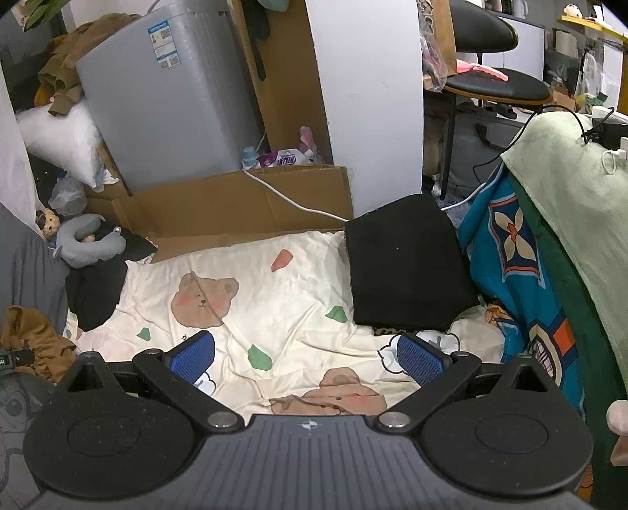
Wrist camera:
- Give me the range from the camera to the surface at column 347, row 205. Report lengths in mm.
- Approx. 794 millimetres.
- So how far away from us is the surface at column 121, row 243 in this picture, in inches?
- Approx. 35.5 inches.
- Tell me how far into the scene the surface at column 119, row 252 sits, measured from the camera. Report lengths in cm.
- Approx. 87.6 centimetres.
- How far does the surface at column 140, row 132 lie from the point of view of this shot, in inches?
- Approx. 29.6 inches.
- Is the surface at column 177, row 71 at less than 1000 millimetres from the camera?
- Yep.
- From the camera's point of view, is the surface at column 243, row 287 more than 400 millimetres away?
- Yep.
